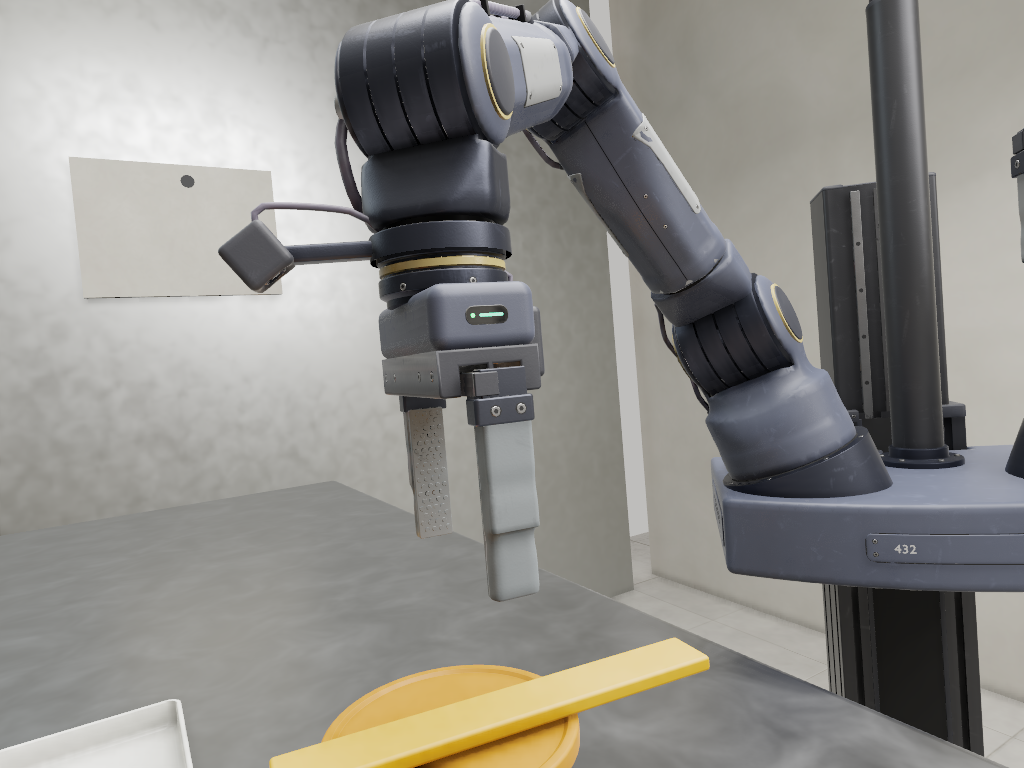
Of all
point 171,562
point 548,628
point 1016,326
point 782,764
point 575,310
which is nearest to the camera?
point 782,764

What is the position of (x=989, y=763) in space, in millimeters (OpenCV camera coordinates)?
(243, 193, 332)

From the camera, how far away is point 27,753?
0.39 meters

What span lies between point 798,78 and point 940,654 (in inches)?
79.42

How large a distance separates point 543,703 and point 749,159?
2499mm

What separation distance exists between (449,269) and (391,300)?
35mm

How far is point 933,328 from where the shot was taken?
73.9 cm

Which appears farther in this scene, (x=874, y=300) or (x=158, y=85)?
(x=158, y=85)

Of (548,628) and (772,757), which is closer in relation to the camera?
(772,757)

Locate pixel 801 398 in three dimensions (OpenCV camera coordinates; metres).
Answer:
(0.290, 0.015, 0.654)

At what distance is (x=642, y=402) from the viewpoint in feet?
10.05

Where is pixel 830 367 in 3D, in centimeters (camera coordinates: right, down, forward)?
(43.1, -2.2, 88.5)

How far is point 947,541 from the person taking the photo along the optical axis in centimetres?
58.0

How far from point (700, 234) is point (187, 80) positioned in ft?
6.55

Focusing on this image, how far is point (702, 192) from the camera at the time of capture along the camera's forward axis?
2.64 metres

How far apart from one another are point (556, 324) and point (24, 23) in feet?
6.37

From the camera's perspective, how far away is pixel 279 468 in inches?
84.84

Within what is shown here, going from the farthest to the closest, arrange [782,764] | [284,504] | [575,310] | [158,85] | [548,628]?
[575,310] > [158,85] > [284,504] > [548,628] > [782,764]

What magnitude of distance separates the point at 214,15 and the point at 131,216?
0.71 meters

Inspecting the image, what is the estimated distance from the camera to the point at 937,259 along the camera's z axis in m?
0.83

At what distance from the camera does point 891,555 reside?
59.6 centimetres

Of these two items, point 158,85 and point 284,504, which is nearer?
point 284,504

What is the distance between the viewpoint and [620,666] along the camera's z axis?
0.34 meters
